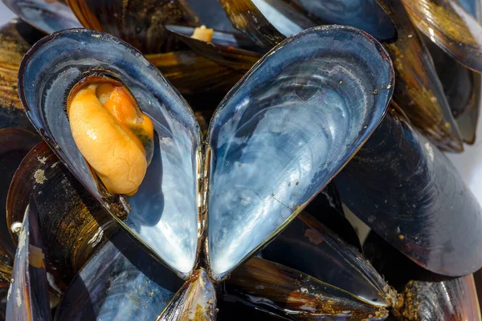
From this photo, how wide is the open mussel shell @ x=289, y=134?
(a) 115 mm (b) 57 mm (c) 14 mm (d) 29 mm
(d) 29 mm
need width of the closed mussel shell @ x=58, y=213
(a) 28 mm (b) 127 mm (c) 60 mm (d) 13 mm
(a) 28 mm
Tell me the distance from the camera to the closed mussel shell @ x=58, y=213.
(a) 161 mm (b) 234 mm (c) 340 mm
(a) 161 mm
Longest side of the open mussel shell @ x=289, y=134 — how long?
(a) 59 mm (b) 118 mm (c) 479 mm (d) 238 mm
(a) 59 mm
